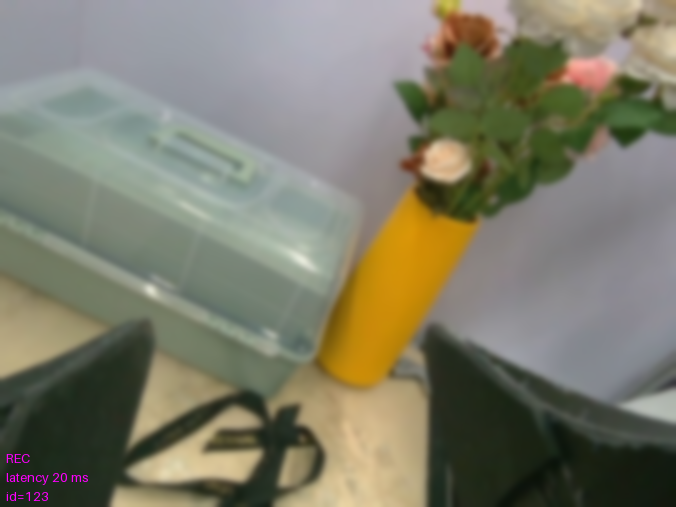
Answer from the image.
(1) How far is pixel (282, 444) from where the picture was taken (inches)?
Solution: 20.2
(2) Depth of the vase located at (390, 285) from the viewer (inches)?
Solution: 21.4
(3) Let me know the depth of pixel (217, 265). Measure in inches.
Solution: 17.5
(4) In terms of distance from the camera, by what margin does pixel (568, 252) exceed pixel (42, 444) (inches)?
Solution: 24.1
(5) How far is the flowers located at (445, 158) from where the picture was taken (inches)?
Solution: 16.5
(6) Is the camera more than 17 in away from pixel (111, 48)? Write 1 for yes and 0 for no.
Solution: 1
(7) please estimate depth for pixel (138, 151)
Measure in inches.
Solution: 17.9
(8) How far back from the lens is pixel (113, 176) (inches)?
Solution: 16.6
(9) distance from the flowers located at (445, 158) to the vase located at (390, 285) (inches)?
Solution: 7.0
